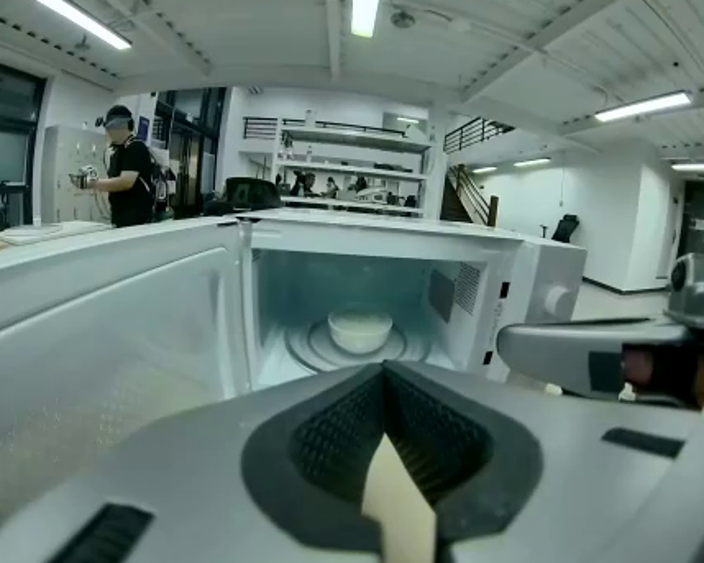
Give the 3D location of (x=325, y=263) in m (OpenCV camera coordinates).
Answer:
(-0.059, -0.040, 0.554)

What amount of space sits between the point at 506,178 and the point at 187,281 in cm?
654.2

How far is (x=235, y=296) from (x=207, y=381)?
3.53 inches

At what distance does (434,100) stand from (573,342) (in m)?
3.94

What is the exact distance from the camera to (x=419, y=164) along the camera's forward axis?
330.3 centimetres

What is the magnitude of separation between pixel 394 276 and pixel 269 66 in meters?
3.83

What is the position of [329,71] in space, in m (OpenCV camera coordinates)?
(-0.395, -2.870, 2.700)

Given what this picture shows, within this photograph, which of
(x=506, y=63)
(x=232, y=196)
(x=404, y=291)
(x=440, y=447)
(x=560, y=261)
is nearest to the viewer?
(x=440, y=447)

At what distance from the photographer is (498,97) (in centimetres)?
268.7

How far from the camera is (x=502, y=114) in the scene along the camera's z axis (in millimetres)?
2898

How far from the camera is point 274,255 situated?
0.46m

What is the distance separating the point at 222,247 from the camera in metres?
0.22

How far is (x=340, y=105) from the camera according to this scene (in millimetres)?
4333

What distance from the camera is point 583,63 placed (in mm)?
1350

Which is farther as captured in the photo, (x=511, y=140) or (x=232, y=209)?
(x=511, y=140)

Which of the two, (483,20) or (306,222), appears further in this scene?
(483,20)

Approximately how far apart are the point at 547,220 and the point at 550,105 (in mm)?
2504

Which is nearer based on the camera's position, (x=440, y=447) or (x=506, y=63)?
(x=440, y=447)

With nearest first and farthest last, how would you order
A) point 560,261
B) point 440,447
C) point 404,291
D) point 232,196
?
point 440,447
point 560,261
point 404,291
point 232,196

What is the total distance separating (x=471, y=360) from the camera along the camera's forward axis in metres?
0.33

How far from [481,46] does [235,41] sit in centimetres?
291.6

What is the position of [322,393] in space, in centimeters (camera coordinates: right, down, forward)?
(-1.1, 4.0, 8.7)

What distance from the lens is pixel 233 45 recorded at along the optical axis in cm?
211.5
